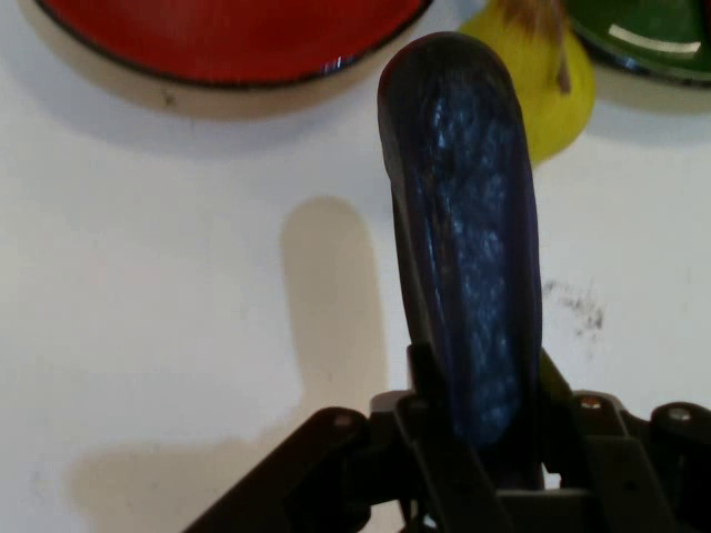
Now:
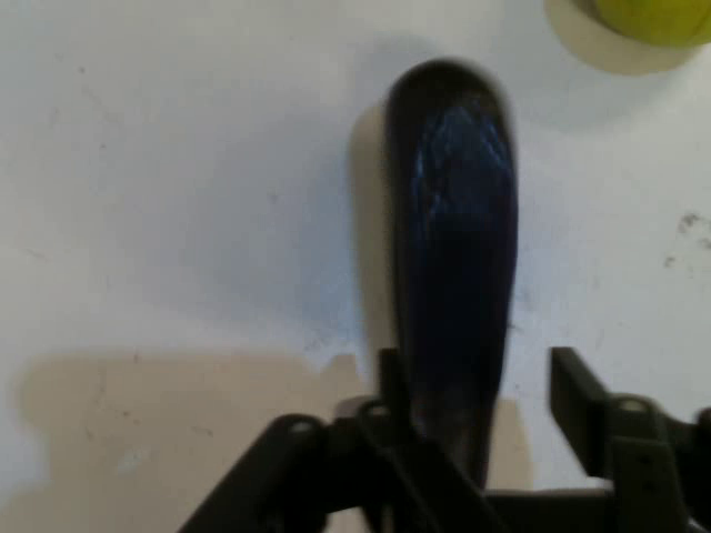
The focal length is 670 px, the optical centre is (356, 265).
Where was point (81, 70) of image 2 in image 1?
[95, 250]
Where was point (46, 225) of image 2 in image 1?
[82, 366]
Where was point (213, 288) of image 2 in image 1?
[206, 393]
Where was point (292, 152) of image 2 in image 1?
[252, 285]
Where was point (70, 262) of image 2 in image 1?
[102, 390]
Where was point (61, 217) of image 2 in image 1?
[93, 358]
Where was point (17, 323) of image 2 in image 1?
[70, 439]
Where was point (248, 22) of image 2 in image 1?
[209, 198]
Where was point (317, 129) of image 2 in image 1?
[267, 266]
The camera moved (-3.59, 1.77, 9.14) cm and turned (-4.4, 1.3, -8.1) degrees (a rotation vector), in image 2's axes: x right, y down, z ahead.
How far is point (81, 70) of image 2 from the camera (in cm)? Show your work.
Match in image 1: (95, 250)
Lens distortion: small
Without the rotation = (95, 250) rotated by (4.4, -1.3, 8.1) degrees = (84, 160)
Disparity in y = 160 - 70 = 90 px
Pixels from centre = 160 - 265 = -105 px
Depth = (focal length · move down - pixels from centre · move ahead) / disparity = (670 · 1.77 - (-105) · 9.14) / 90 = (1185.9 - (-959.7)) / 90 = 2145.6 / 90 = 23.8 cm
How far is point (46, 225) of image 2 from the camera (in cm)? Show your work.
Match in image 1: (82, 366)
Lens distortion: small
Without the rotation = (82, 366) rotated by (4.4, -1.3, 8.1) degrees = (58, 274)
Disparity in y = 274 - 225 = 49 px
Pixels from centre = 274 - 265 = 9 px
Depth = (focal length · move down - pixels from centre · move ahead) / disparity = (670 · 1.77 - 9 · 9.14) / 49 = (1185.9 - 82.26) / 49 = 1103.64 / 49 = 22.5 cm
